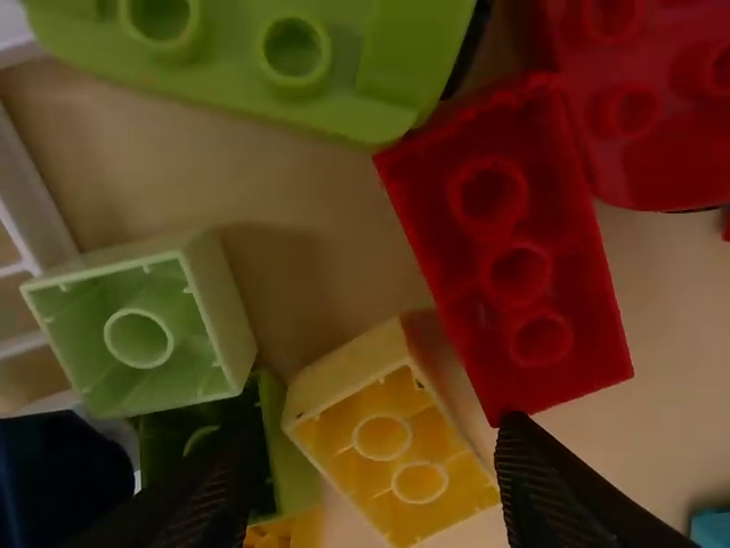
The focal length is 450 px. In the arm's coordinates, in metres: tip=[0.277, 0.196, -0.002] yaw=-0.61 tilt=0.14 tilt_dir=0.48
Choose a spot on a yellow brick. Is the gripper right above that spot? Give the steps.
Yellow brick: at (399, 457)
Where the gripper would land: (375, 422)
Offset right in the picture ≈ 0.005 m
Offset up in the picture ≈ -0.010 m
Picture right, in the arm's axes = (cos(yaw), sin(yaw)) = (cos(-0.61), sin(-0.61)) = (0.820, -0.573)
Picture up, in the arm's axes = (-sin(yaw), cos(yaw)) = (0.573, 0.820)
Move = offset right · picture right + offset up · picture up = 0.005 · (0.820, -0.573) + (-0.010) · (0.573, 0.820) = (-0.002, -0.011) m
New position = tip + move = (0.277, 0.196) + (-0.002, -0.011) = (0.275, 0.185) m
Length of the move = √((-0.002)² + (-0.011)²) = 0.011 m
Lined up (within 0.02 m)? 0.011 < 0.02, so yes
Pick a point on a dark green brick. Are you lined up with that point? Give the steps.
Dark green brick: at (291, 468)
Where the gripper would land: (375, 422)
Offset right in the picture ≈ -0.020 m
Offset up in the picture ≈ -0.017 m
Picture right, in the arm's axes = (cos(yaw), sin(yaw)) = (cos(-0.61), sin(-0.61)) = (0.820, -0.573)
Picture up, in the arm's axes = (-sin(yaw), cos(yaw)) = (0.573, 0.820)
Move = offset right · picture right + offset up · picture up = -0.020 · (0.820, -0.573) + (-0.017) · (0.573, 0.820) = (-0.026, -0.002) m
New position = tip + move = (0.277, 0.196) + (-0.026, -0.002) = (0.251, 0.194) m
Length of the move = √((-0.026)² + (-0.002)²) = 0.026 m
Lined up (within 0.02 m)? 0.026 ≥ 0.02, so no
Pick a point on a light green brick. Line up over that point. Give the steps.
Light green brick: at (144, 325)
Where the gripper would land: (375, 422)
Offset right in the picture ≈ -0.050 m
Offset up in the picture ≈ 0.022 m
Picture right, in the arm's axes = (cos(yaw), sin(yaw)) = (cos(-0.61), sin(-0.61)) = (0.820, -0.573)
Picture up, in the arm's axes = (-sin(yaw), cos(yaw)) = (0.573, 0.820)
Move = offset right · picture right + offset up · picture up = -0.050 · (0.820, -0.573) + 0.022 · (0.573, 0.820) = (-0.028, 0.047) m
New position = tip + move = (0.277, 0.196) + (-0.028, 0.047) = (0.249, 0.243) m
Length of the move = √((-0.028)² + 0.047²) = 0.055 m
Lined up to begin with (within 0.02 m)? 0.055 ≥ 0.02, so no
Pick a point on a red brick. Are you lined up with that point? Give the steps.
Red brick: at (526, 251)
Where the gripper would land: (375, 422)
Offset right in the picture ≈ 0.029 m
Offset up in the picture ≈ 0.040 m
Picture right, in the arm's axes = (cos(yaw), sin(yaw)) = (cos(-0.61), sin(-0.61)) = (0.820, -0.573)
Picture up, in the arm's axes = (-sin(yaw), cos(yaw)) = (0.573, 0.820)
Move = offset right · picture right + offset up · picture up = 0.029 · (0.820, -0.573) + 0.040 · (0.573, 0.820) = (0.047, 0.016) m
New position = tip + move = (0.277, 0.196) + (0.047, 0.016) = (0.324, 0.212) m
Length of the move = √(0.047² + 0.016²) = 0.050 m
Lined up (within 0.02 m)? 0.050 ≥ 0.02, so no
